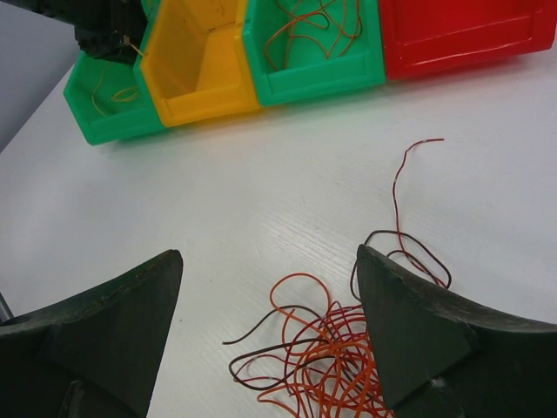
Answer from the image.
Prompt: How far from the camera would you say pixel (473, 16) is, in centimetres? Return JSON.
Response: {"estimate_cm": 31.5}

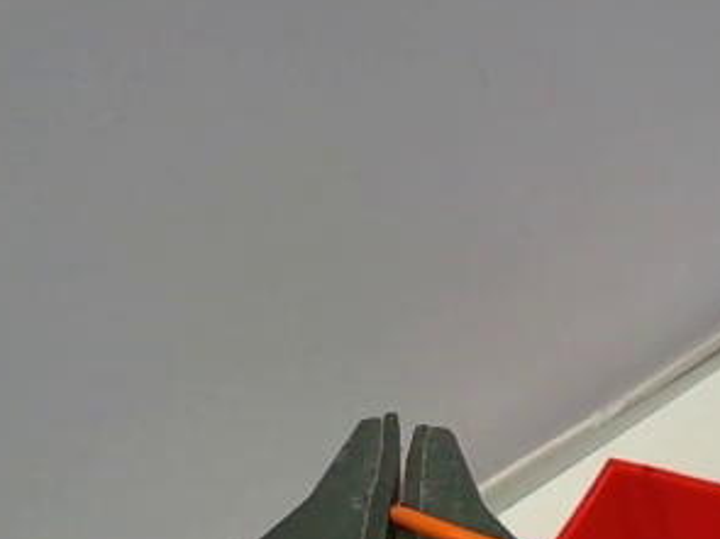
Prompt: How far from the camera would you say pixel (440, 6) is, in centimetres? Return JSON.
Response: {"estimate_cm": 65.4}

